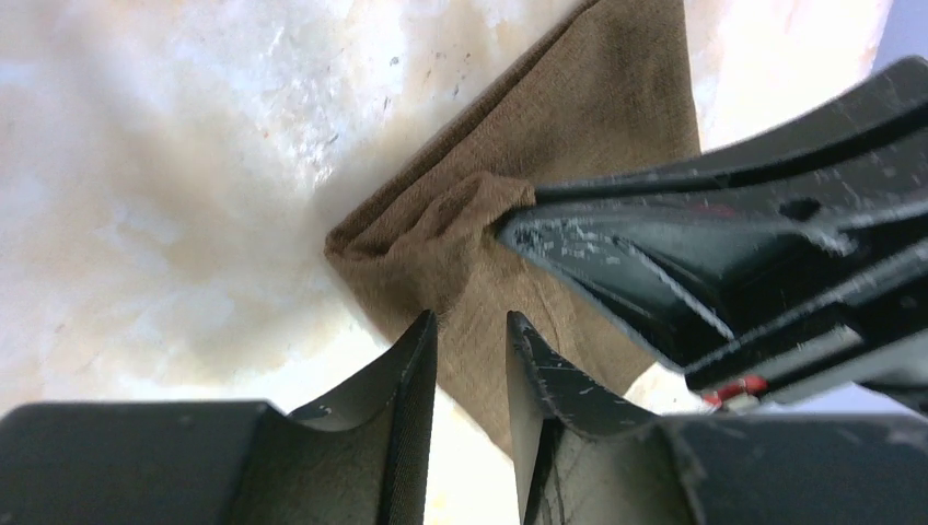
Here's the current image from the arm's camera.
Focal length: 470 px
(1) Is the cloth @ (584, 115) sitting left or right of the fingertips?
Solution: To center on the cloth @ (584, 115), the arm must translate right.
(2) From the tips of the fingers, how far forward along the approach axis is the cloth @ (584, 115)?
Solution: The remaining forward travel before the fingers are even with the cloth @ (584, 115) is 8.4 centimeters.
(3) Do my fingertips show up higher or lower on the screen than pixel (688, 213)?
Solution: In the frame, the fingertips appear lower than pixel (688, 213).
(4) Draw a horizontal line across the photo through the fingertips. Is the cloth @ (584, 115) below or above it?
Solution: In the photo, the cloth @ (584, 115) is above the fingertips.
